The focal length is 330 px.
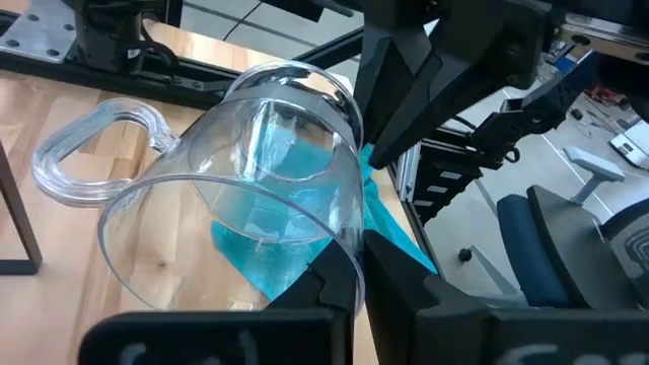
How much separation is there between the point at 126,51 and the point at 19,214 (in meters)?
0.22

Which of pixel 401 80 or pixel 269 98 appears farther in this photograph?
pixel 401 80

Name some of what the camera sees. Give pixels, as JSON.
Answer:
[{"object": "clear glass cup", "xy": [248, 193]}]

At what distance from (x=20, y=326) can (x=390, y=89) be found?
26.3 cm

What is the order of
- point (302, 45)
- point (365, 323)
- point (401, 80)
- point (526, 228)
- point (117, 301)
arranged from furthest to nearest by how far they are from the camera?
point (302, 45)
point (526, 228)
point (365, 323)
point (117, 301)
point (401, 80)

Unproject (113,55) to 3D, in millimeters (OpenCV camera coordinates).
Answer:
(-218, -133, 330)

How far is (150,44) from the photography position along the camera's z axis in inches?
13.86

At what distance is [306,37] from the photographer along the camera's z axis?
2210 millimetres

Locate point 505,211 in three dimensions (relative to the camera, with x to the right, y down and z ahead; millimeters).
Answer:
(713, 102, 1308)

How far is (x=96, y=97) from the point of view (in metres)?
0.34

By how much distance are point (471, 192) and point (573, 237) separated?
0.97m

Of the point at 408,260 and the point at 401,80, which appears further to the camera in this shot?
the point at 401,80

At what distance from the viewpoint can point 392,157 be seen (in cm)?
14.4

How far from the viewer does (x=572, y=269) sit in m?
1.08

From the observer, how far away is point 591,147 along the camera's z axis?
4.05 metres

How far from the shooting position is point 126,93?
1.175 feet

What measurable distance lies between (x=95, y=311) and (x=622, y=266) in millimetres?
1666

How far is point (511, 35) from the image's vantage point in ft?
0.37
